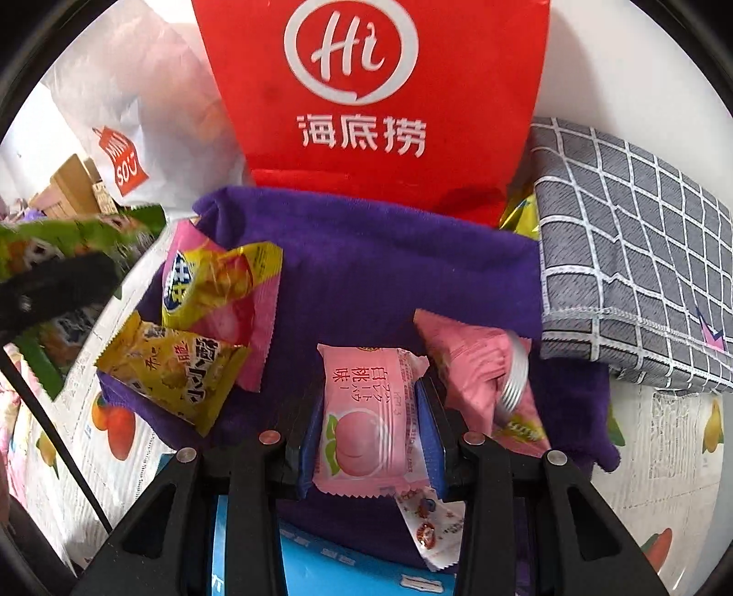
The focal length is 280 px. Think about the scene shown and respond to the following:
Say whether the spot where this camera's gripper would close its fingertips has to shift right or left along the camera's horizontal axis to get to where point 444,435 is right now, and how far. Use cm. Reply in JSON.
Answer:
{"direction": "right", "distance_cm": 2.0}

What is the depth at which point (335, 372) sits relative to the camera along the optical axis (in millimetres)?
113

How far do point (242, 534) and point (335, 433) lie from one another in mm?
55

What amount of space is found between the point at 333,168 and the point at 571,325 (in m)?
0.20

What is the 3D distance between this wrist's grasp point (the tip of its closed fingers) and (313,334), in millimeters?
73

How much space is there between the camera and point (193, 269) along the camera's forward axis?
0.14 m

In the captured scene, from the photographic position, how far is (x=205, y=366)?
138 millimetres

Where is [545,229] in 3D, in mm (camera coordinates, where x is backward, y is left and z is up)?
(-161, -119, 56)

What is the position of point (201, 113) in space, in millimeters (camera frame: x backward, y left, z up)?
(-178, 160, 185)

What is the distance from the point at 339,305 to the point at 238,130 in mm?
174

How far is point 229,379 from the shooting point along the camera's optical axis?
0.15m

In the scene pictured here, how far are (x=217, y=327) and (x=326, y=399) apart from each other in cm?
9.8

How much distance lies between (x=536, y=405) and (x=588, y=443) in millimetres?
47

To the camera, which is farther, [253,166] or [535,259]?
[253,166]

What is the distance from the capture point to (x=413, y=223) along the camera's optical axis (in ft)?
0.65

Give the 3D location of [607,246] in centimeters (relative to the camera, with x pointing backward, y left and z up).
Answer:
(-14.3, -16.5, 4.6)

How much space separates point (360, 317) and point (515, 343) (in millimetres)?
104

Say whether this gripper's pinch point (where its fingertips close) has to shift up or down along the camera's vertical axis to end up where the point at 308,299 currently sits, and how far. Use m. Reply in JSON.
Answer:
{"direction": "up", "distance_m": 0.045}

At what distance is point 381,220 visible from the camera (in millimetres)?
205

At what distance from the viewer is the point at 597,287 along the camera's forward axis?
0.431ft

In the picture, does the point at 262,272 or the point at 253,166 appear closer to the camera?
the point at 262,272

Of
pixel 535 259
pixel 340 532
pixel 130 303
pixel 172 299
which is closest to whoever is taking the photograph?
pixel 340 532

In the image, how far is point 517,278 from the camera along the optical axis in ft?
0.60

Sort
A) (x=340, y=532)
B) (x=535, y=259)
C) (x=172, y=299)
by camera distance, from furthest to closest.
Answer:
(x=535, y=259), (x=172, y=299), (x=340, y=532)

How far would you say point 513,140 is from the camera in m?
0.14

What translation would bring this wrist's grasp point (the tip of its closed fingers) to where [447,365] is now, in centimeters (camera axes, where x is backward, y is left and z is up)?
(-0.3, -3.6, 1.1)
